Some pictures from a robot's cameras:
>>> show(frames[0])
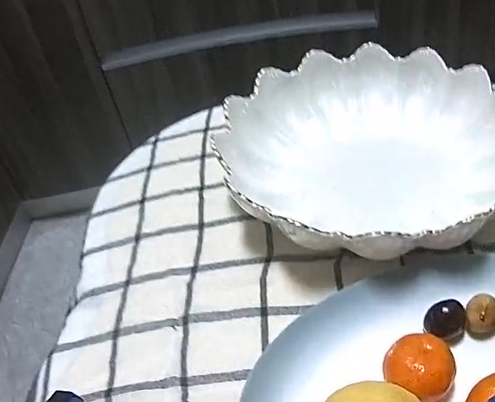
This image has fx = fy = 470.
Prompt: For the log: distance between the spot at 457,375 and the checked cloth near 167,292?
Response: 237 millimeters.

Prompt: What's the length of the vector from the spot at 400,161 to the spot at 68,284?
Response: 928 millimeters.

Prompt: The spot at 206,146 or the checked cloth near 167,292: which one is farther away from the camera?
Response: The spot at 206,146.

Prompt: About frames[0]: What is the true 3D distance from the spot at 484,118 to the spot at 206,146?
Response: 301 millimeters.

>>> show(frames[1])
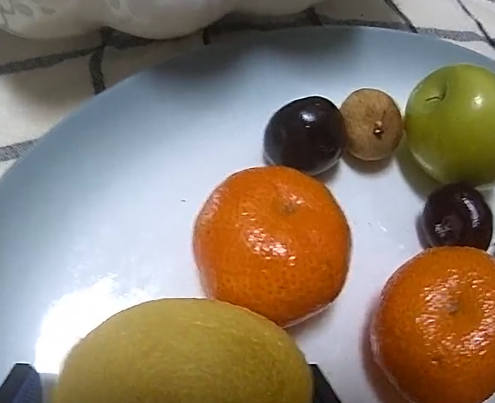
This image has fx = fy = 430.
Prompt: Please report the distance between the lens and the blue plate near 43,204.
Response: 131 millimeters.

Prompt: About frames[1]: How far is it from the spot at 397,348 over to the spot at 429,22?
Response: 201 millimeters.

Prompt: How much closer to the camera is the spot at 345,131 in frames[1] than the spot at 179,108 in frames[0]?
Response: 918 millimeters.

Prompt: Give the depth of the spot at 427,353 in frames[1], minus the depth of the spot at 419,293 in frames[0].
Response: -223 millimeters.

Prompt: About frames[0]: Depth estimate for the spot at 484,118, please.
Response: 425 millimeters.

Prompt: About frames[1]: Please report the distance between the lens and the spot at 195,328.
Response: 83 millimeters.

